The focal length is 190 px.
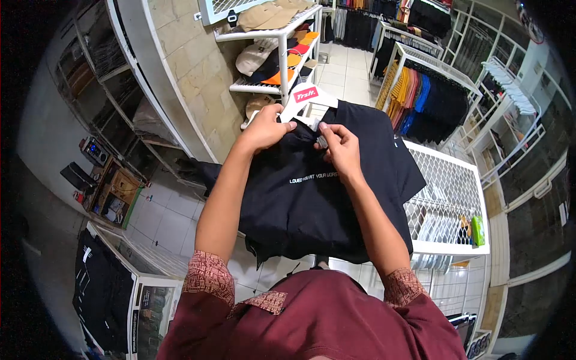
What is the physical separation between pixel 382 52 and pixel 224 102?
101.77 inches

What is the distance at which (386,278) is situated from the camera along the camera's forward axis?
32.9 centimetres

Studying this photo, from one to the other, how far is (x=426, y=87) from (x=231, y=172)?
1.822 meters

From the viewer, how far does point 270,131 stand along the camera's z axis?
0.312 metres

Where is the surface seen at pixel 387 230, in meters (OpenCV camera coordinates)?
(0.179, 0.103, 0.332)

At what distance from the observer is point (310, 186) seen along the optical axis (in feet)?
1.408

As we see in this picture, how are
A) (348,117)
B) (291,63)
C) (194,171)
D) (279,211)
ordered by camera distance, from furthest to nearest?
(194,171) → (291,63) → (279,211) → (348,117)

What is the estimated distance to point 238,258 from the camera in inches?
53.26

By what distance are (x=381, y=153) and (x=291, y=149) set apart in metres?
0.229

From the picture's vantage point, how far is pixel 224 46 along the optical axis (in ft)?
1.887

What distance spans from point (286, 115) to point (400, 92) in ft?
4.924

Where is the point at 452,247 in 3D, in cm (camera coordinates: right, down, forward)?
(48.0, 21.5, 39.4)

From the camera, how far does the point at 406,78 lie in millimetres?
1255

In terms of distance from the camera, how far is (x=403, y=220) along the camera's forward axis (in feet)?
1.435

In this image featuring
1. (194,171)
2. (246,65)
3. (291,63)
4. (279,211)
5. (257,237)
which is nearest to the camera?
(279,211)

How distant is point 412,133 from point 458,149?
1224 millimetres

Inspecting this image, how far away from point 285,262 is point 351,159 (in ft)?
4.078

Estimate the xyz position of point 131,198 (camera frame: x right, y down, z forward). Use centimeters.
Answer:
(-184.5, 21.4, 140.4)

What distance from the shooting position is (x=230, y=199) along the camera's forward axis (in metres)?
0.312

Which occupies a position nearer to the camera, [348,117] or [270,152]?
[348,117]

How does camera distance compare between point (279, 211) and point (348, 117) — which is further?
point (279, 211)

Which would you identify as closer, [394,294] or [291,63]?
[394,294]

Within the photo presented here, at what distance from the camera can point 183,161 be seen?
3.498 ft
